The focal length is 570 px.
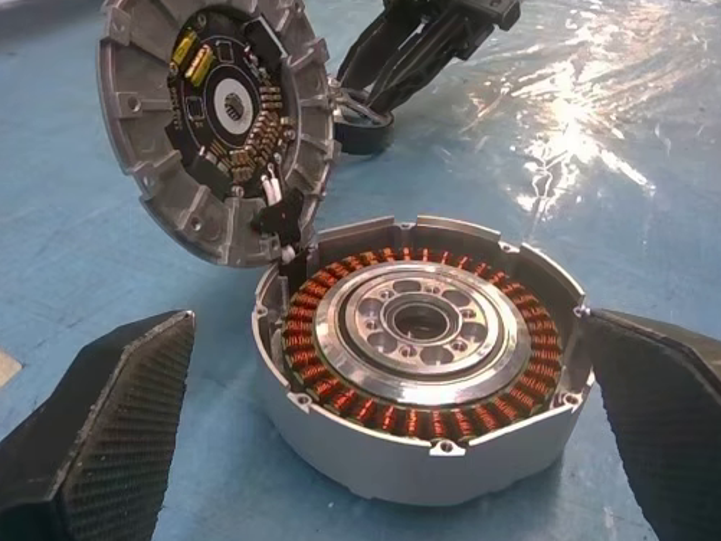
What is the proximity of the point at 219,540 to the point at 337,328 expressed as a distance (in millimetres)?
63

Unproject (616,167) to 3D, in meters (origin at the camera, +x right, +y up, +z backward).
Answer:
(0.131, 0.053, -0.299)

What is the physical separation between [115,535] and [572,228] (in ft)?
0.750

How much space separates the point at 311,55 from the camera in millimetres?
179

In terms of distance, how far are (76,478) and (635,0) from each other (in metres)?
0.674

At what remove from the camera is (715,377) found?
0.071 meters

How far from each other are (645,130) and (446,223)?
8.25 inches

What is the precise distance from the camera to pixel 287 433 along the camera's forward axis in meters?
0.142

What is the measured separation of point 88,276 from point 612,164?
0.846ft

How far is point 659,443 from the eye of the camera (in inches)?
3.15

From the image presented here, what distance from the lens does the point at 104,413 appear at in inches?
2.63

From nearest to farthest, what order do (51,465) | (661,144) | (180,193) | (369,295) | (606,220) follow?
(51,465) → (180,193) → (369,295) → (606,220) → (661,144)

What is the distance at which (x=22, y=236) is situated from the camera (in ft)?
0.818

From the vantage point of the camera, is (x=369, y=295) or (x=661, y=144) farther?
(x=661, y=144)

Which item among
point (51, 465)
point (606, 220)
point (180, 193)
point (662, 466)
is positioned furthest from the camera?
point (606, 220)

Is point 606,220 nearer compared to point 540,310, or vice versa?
point 540,310

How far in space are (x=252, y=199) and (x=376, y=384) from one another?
65 mm

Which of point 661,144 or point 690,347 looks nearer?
point 690,347

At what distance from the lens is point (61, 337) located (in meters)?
0.197

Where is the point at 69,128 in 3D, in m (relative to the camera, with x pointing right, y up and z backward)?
(-0.180, 0.088, -0.342)

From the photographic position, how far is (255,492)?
0.153 meters

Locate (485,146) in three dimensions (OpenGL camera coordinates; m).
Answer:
(0.068, 0.068, -0.318)

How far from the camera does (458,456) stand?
122 millimetres
